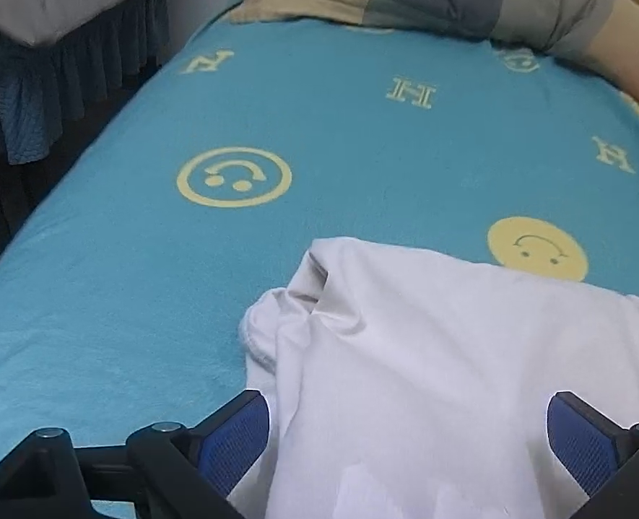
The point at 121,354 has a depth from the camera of 242 millimeters.
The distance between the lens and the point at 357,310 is 214 millimeters.
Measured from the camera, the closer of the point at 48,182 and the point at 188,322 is the point at 188,322.
